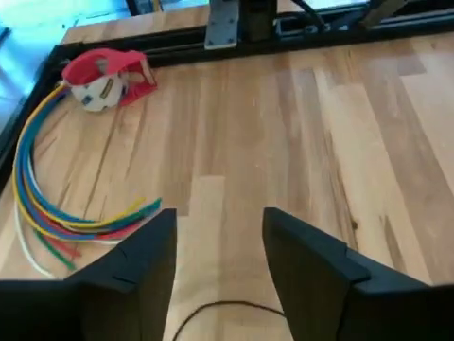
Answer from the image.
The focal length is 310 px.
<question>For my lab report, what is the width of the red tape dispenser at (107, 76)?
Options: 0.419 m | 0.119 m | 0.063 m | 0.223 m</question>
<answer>0.119 m</answer>
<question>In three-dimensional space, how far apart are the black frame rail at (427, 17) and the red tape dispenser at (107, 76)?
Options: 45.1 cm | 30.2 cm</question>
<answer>45.1 cm</answer>
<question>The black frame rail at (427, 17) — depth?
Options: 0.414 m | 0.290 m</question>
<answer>0.414 m</answer>
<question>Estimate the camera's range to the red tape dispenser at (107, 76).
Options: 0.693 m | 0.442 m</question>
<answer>0.442 m</answer>
